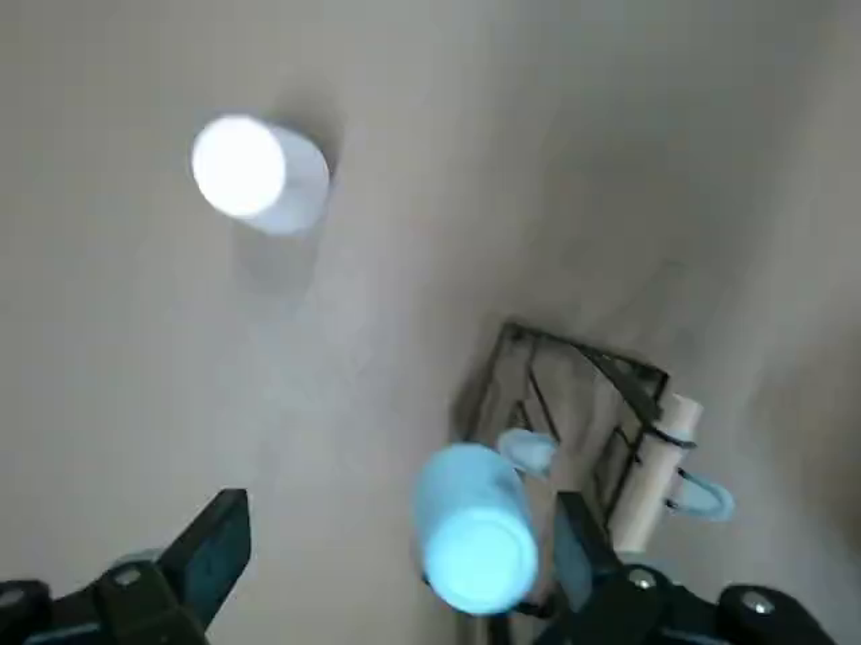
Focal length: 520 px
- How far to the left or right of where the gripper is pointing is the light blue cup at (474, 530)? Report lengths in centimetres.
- Should be 2.3 centimetres to the right.
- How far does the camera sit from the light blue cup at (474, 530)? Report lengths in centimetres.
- Depth: 18.8 centimetres.
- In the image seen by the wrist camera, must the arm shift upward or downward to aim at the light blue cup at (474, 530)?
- That's a move down.
